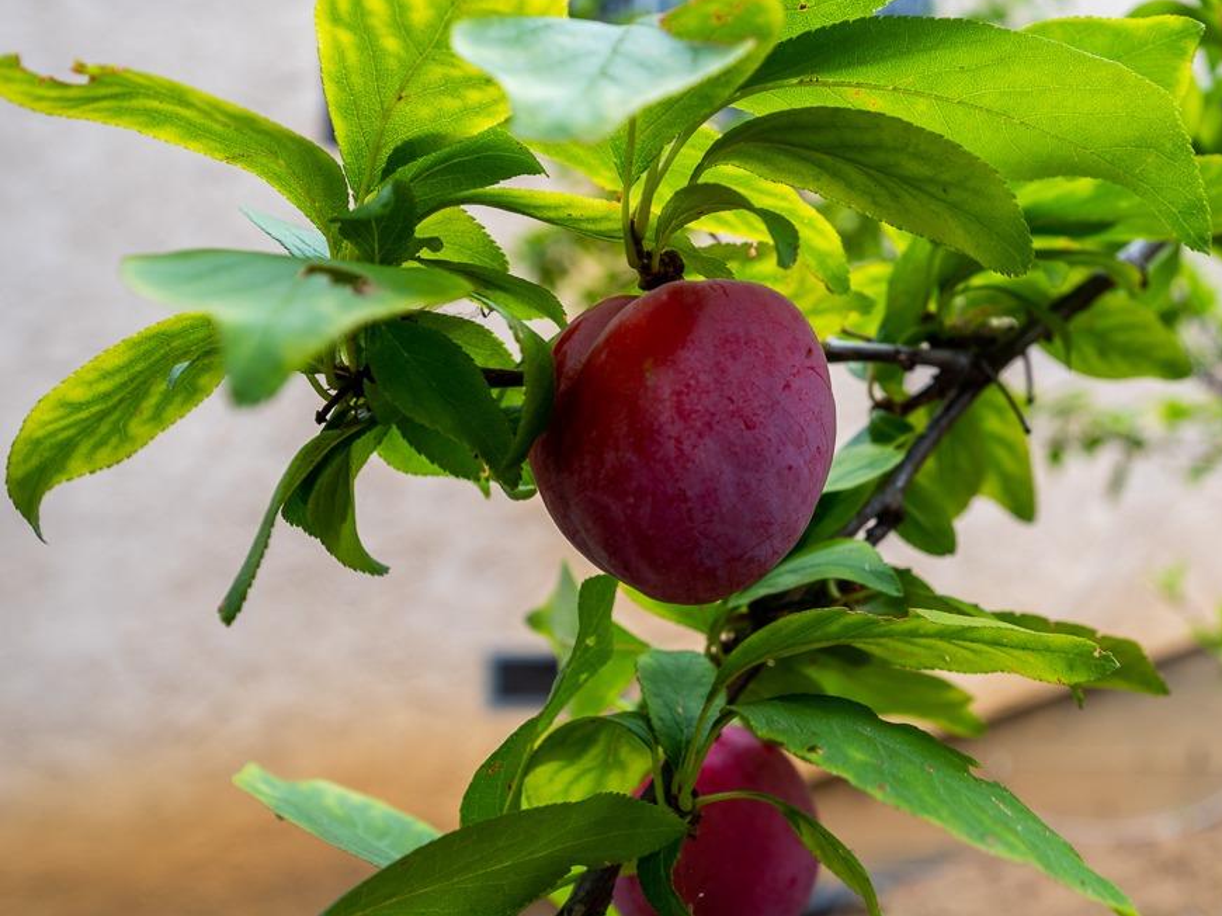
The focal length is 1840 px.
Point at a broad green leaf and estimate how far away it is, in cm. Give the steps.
Position in the image: (1002, 106)
Edges: (783, 44), (1194, 162)
Size in pixels = √((1194 − 783)² + (162 − 44)²) = 428 px
Actual size ≈ 6.8 cm
Distance = focal length × actual size / size in pixels = 1840 × 6.8 / 428 = 29.2 cm
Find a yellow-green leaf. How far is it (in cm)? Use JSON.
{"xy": [416, 18], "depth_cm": 28.8}
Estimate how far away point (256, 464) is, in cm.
200.9
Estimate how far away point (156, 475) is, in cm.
195.6
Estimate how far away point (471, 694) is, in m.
2.078
